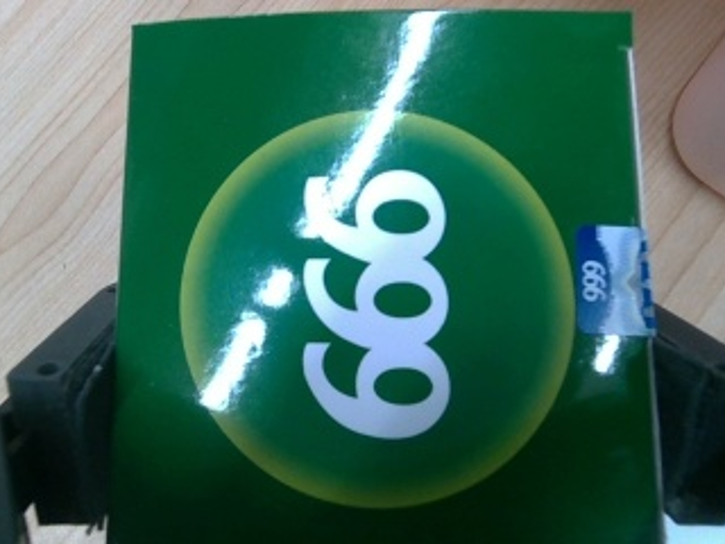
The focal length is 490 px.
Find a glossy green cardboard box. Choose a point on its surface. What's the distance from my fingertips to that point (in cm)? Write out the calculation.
Where the fingertips would meet: pixel (350, 304), depth ~ 11.4 cm
Glossy green cardboard box: pixel (386, 300), depth ~ 6.0 cm
Forward = object depth - fingertip depth = 6.0 - 11.4 = -5.4 cm
Right of the fingertips ~ 0.0 cm
Down from the fingertips ~ -0.4 cm
Straight-line distance = sqrt(forward**2 + right**2 + down**2) = sqrt((-5.4)**2 + 0.0**2 + (-0.4)**2) = 5.4 cm
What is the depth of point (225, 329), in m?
0.061
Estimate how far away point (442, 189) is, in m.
0.061
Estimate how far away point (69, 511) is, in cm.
6.6
